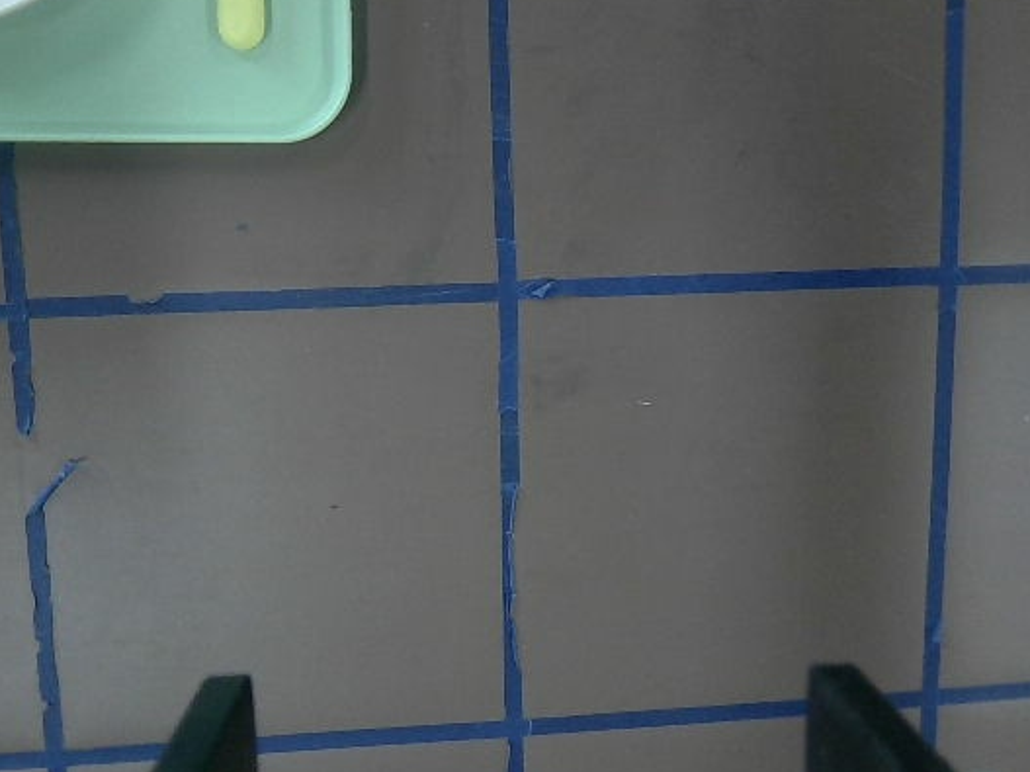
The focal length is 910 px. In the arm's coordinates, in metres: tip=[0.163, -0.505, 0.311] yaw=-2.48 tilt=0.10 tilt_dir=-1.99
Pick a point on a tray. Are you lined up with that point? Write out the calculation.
Tray: pixel (116, 57)
Spot straight below the gripper: (433, 441)
Offset right in the image ≈ -0.150 m
Offset up in the image ≈ 0.193 m
Image right, in the arm's axes = (cos(yaw), sin(yaw)) = (cos(-2.48), sin(-2.48)) = (-0.789, -0.614)
Image up, in the arm's axes = (-sin(yaw), cos(yaw)) = (0.614, -0.789)
Move = offset right × image right + offset up × image up = -0.150 × (-0.789, -0.614) + 0.193 × (0.614, -0.789) = (0.237, -0.060) m
Goal = tip + move = (0.163, -0.505) + (0.237, -0.060) = (0.400, -0.565) m
Distance to move = √(0.237² + (-0.060)²) = 0.244 m
Lined up (within 0.02 m)? 0.244 ≥ 0.02, so no
